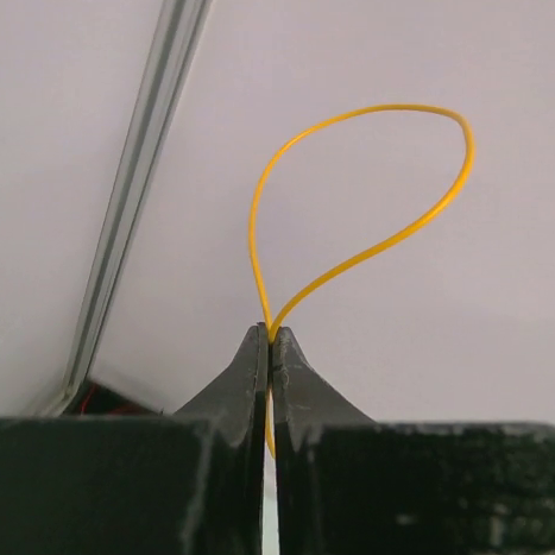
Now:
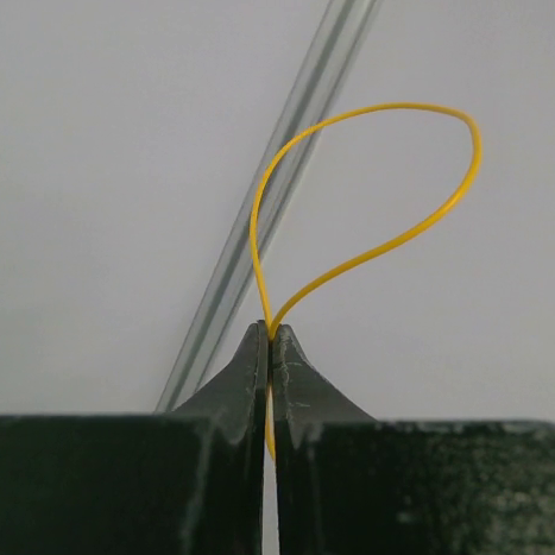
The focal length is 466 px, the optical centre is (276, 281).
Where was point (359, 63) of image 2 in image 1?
out of view
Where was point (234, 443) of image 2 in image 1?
on the gripper
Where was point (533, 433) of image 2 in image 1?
on the gripper
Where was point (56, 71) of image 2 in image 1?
out of view
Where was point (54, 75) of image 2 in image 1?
out of view
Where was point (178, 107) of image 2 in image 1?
out of view
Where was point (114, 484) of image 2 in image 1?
on the gripper
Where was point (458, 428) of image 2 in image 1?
on the gripper
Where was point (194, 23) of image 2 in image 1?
out of view
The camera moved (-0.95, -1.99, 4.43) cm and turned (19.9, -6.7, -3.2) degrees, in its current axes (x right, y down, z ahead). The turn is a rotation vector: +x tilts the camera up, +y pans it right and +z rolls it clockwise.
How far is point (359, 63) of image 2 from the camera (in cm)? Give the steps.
Match in image 1: out of view, so can't triangulate
Depth: about 40.9 cm
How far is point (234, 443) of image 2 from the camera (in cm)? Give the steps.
Match in image 1: it moves with the camera, so can't triangulate
Depth: about 4.2 cm
